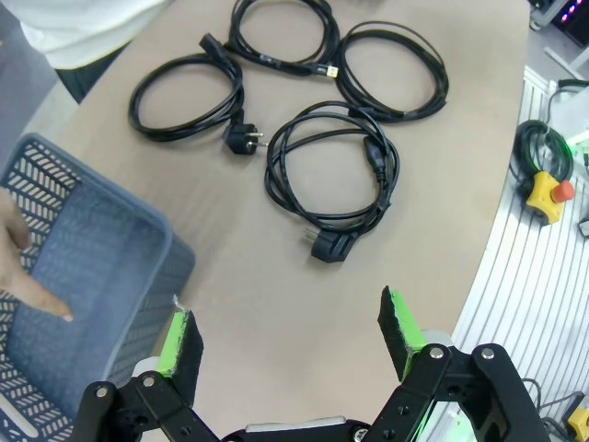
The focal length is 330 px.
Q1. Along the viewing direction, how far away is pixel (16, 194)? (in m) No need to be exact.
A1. Pixel (16, 194) sits about 0.28 m away.

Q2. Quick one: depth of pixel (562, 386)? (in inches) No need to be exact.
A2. Roughly 19 in from the viewpoint.

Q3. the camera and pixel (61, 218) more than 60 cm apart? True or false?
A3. False.

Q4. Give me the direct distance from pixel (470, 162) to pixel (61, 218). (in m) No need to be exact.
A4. I'd say 0.56 m.

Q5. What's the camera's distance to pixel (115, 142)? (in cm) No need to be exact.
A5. I'd say 39 cm.

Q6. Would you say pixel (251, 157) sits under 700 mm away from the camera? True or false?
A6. True.

